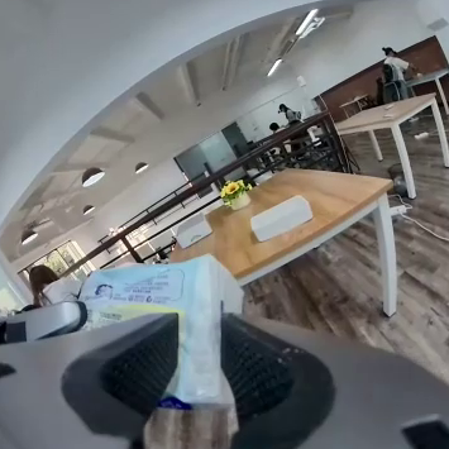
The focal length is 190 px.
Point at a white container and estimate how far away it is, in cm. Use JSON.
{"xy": [290, 213], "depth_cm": 62.4}
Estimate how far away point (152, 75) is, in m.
1.563
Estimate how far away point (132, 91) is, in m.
1.639
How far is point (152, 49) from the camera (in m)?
1.472
